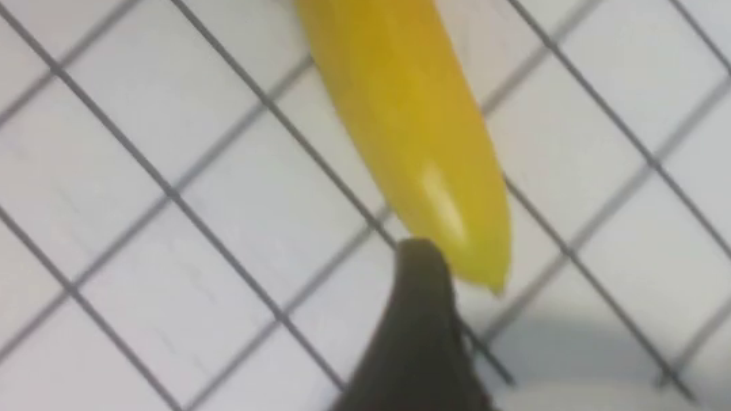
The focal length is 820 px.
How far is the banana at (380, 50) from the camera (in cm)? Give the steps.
Real size ~ 3.7 cm
Endpoints: (319, 69), (446, 32)
Size in the image = sqrt((446 - 319)**2 + (69 - 32)**2) = 132 px
Depth = focal length * real size / size in the image = 820 * 3.7 / 132 = 23.0 cm
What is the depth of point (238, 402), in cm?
24.9
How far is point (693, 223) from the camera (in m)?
0.270
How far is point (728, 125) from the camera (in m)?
0.272
